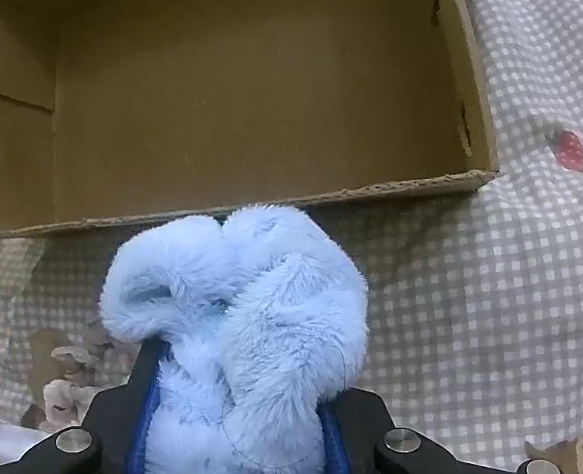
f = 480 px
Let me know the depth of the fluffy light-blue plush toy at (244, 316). roughly 9.6 cm
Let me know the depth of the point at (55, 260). roughly 27.6 cm
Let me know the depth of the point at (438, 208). roughly 21.2 cm
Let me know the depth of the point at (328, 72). roughly 26.0 cm
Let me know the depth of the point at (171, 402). roughly 9.1 cm
